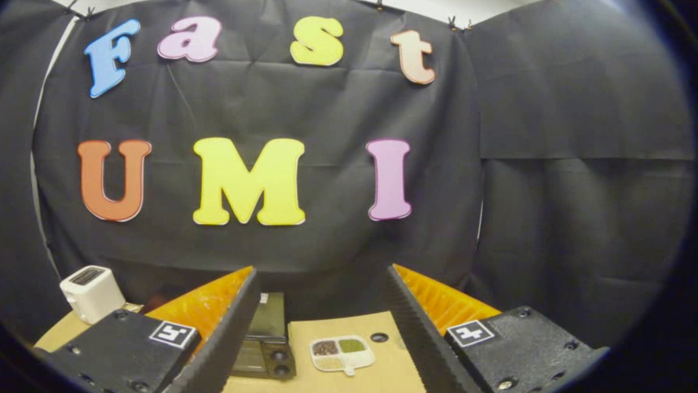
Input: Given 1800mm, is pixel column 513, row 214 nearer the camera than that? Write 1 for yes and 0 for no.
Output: 1
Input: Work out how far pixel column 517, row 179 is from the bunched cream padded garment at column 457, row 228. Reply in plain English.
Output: I can't spot any bunched cream padded garment.
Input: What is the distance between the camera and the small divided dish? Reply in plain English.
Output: The depth of the small divided dish is 560mm.
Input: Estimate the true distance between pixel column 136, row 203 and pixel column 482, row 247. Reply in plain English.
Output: A string stretched from pixel column 136, row 203 to pixel column 482, row 247 would measure 1284mm.
